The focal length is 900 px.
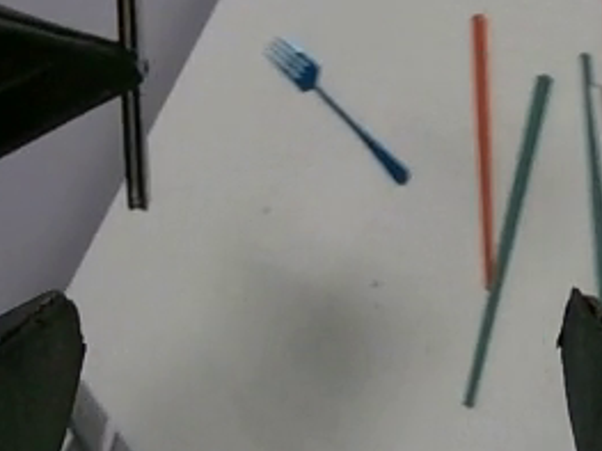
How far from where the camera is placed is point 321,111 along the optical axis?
664 mm

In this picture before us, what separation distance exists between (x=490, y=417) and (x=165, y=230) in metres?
0.406

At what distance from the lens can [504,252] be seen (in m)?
0.477

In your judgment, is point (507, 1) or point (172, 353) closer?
point (507, 1)

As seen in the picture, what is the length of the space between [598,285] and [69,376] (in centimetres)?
33.2

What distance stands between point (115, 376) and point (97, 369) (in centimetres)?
3.3

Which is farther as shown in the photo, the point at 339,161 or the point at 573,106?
the point at 339,161

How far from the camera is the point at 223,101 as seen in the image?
78.7 cm

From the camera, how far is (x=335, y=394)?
540 mm

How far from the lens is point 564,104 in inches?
19.04

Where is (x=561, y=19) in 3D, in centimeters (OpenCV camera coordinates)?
(15.2, -12.0, 50.9)

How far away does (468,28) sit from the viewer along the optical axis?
571 mm

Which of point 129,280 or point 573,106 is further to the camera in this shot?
point 129,280

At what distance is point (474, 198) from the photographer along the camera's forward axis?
510 mm

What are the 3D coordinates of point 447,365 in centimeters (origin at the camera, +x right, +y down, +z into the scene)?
(7.9, 7.5, 48.1)

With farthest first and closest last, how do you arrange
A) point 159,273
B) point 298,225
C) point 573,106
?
point 159,273 → point 298,225 → point 573,106

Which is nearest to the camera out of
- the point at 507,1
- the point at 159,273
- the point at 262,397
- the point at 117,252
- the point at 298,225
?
the point at 507,1

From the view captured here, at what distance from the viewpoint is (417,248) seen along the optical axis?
1.744ft

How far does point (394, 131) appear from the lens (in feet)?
1.928

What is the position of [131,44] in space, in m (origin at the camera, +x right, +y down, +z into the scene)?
(-0.072, -0.078, 0.388)

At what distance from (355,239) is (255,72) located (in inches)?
9.59

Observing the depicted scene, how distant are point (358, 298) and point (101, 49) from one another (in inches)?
9.61

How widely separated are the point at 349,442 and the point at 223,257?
0.721ft
